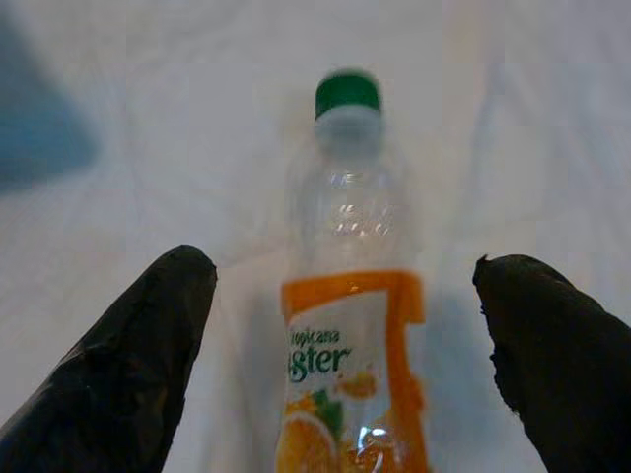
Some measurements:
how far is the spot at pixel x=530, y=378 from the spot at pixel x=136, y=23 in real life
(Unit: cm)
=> My estimate is 23.3 cm.
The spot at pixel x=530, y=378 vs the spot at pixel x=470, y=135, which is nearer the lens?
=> The spot at pixel x=530, y=378 is closer.
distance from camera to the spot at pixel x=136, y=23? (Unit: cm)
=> It's roughly 20.9 cm from the lens.
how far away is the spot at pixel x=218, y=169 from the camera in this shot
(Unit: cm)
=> Somewhere near 18.8 cm.
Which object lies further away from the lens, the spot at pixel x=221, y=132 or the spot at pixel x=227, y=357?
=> The more distant is the spot at pixel x=221, y=132.
